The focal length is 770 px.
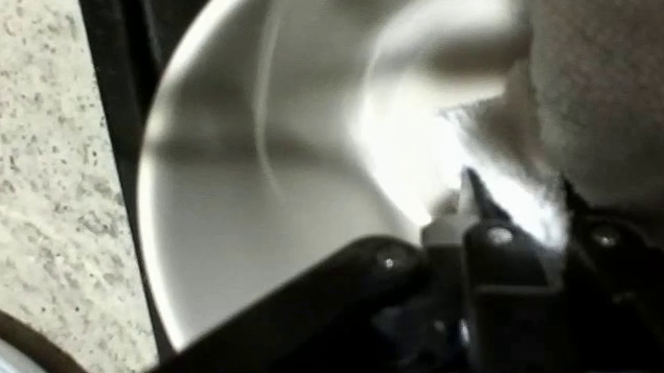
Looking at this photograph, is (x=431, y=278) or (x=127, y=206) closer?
(x=431, y=278)

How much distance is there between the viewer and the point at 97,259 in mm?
382

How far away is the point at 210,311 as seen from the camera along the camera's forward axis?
0.191m

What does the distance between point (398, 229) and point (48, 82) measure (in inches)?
7.64

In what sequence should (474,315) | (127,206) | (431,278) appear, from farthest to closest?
1. (127,206)
2. (431,278)
3. (474,315)

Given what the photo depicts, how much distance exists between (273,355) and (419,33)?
12.3 centimetres

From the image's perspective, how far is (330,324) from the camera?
106 mm

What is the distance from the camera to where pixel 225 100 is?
6.98 inches

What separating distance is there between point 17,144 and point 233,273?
215mm

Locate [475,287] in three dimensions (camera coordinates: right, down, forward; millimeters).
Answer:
(20, 14, 108)

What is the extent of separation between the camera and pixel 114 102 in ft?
0.870

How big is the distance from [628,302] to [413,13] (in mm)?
112

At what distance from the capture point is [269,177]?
20.4 centimetres

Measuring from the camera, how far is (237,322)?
10.7 cm

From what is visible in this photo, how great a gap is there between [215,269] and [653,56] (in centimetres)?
11.2

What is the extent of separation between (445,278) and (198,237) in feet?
0.262

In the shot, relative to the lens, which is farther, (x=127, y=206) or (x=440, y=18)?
(x=127, y=206)

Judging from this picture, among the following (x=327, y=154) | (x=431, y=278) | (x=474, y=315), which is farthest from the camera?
(x=327, y=154)

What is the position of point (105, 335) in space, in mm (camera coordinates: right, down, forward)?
(-115, 75, 404)

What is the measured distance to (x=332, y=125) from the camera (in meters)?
0.214

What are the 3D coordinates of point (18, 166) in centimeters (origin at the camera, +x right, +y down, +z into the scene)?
(-15.0, -1.0, 37.5)

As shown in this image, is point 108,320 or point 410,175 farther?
point 108,320

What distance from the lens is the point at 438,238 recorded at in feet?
0.447
